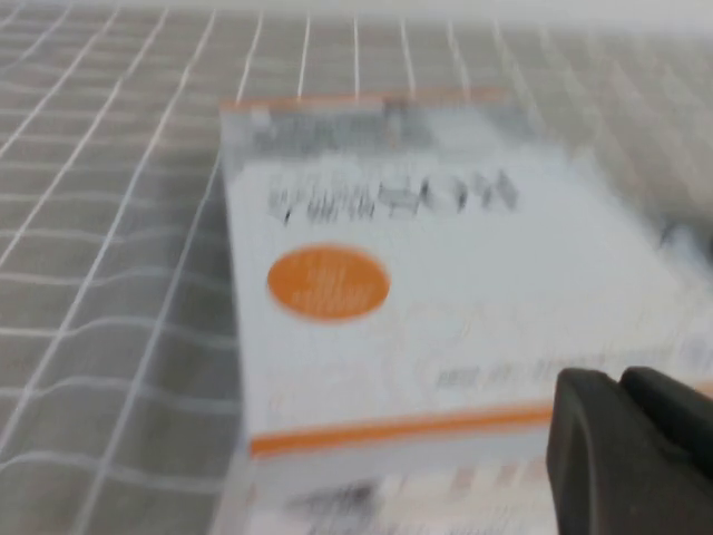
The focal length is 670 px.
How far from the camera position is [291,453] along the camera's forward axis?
0.214 m

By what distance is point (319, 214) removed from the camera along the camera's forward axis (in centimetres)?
32.1

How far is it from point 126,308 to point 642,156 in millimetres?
389

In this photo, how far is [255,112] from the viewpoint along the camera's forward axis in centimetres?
40.6

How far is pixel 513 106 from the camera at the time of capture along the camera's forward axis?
0.433 meters

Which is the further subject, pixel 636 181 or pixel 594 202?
pixel 636 181

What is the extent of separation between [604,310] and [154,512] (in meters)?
0.191

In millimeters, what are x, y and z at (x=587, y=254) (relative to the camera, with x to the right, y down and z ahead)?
(108, -10, 307)

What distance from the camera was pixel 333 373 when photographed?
0.240m

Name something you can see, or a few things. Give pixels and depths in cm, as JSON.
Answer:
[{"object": "book", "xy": [425, 268], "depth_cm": 29.2}]

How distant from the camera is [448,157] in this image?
370 mm

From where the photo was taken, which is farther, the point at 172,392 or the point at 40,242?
the point at 40,242

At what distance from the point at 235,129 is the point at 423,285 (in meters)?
0.167

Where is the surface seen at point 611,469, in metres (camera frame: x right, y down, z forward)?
(0.030, 0.022, 0.079)

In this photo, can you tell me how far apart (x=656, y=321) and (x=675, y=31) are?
0.593 metres

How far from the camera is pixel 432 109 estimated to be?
419 mm

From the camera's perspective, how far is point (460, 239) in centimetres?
31.1

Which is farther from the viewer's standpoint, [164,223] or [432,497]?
[164,223]
